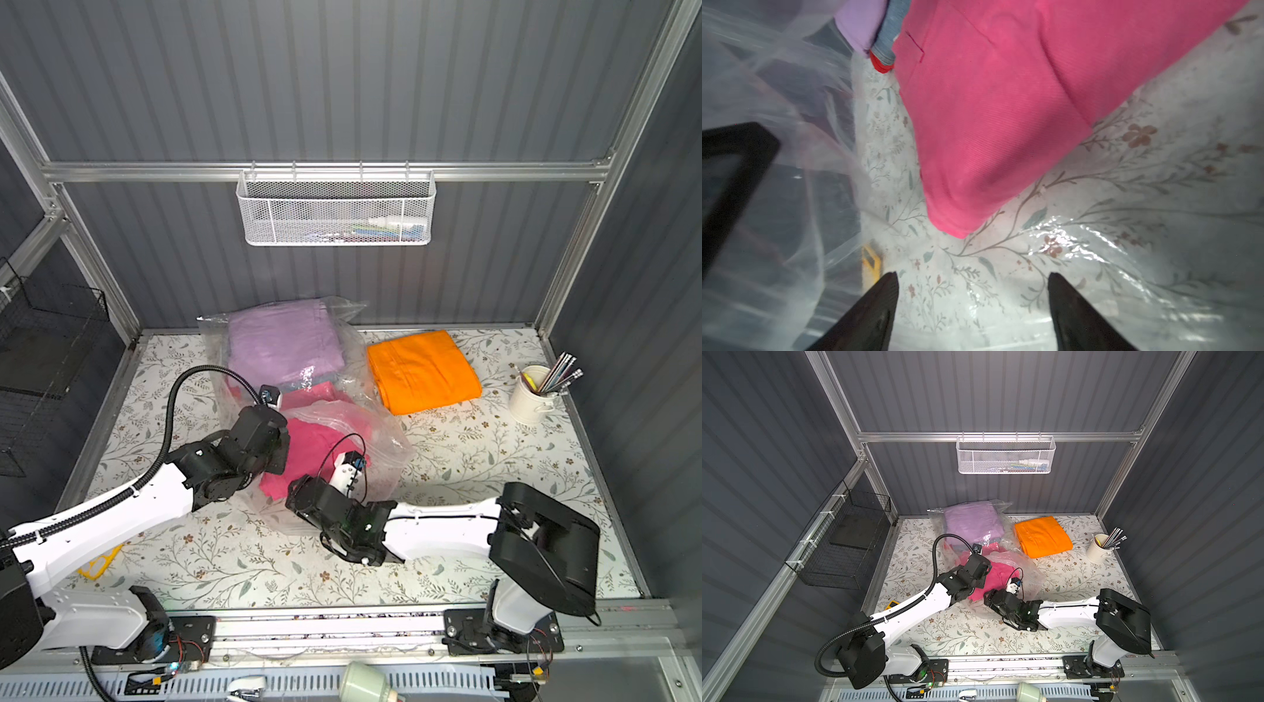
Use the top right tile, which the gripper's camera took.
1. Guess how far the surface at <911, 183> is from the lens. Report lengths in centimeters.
32.0 centimeters
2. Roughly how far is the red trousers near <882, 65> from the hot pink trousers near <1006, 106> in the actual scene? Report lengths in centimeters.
28.5 centimeters
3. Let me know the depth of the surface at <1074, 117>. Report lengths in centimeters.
10.8 centimeters
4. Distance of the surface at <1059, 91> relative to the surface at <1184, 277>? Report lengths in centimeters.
10.9 centimeters
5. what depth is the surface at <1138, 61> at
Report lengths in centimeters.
9.4 centimeters
